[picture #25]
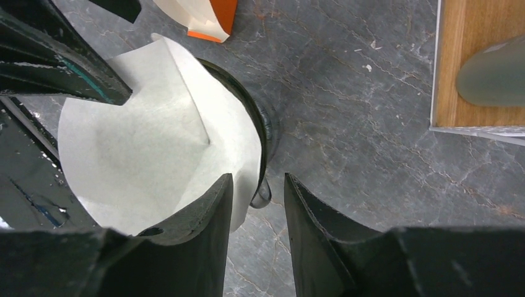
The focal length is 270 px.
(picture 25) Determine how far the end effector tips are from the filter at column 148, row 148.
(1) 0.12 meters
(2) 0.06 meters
2
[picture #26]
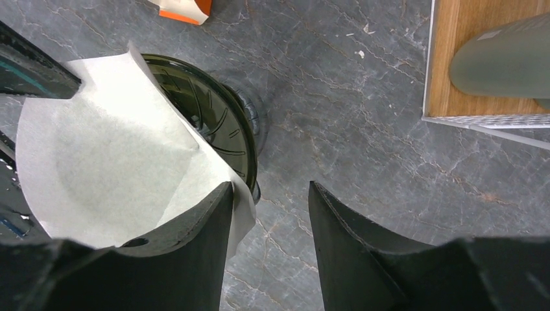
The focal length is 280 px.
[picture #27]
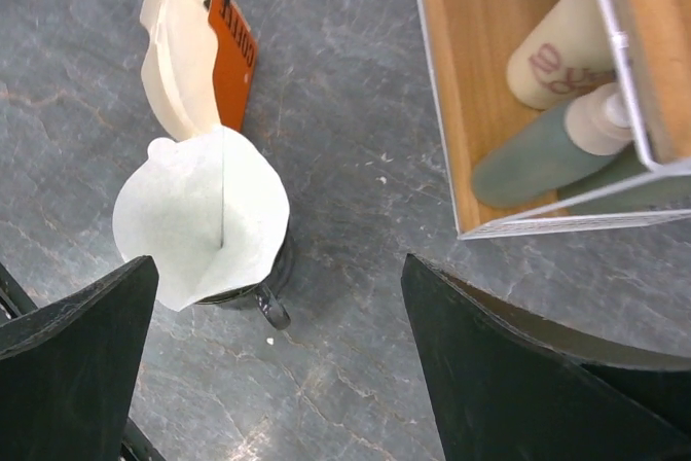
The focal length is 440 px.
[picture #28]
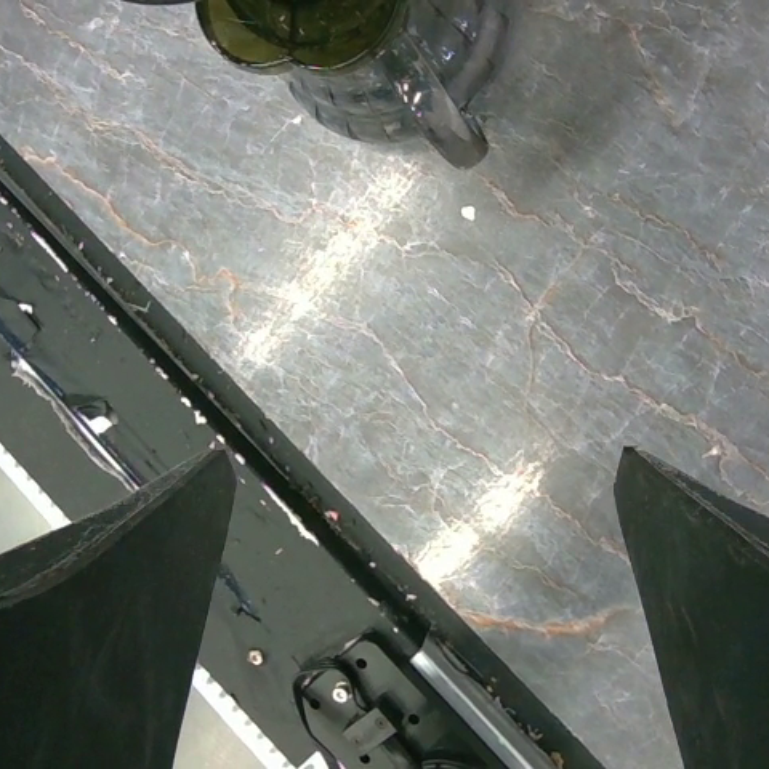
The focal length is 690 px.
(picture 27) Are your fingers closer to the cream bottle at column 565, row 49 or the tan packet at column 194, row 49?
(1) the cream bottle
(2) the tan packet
2
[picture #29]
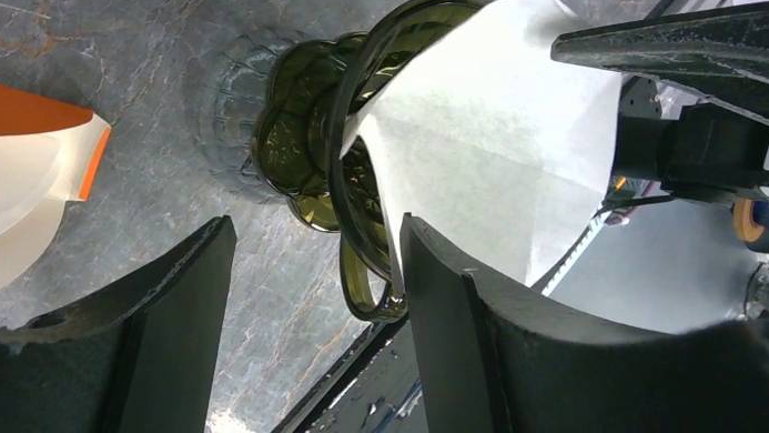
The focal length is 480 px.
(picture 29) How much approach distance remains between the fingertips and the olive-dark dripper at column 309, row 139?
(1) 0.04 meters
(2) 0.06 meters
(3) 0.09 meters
2
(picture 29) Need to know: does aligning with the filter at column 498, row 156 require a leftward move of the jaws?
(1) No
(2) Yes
1
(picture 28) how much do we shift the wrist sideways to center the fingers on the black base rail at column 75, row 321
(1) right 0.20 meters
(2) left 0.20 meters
2
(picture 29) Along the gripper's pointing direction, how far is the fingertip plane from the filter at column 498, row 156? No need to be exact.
0.02 meters
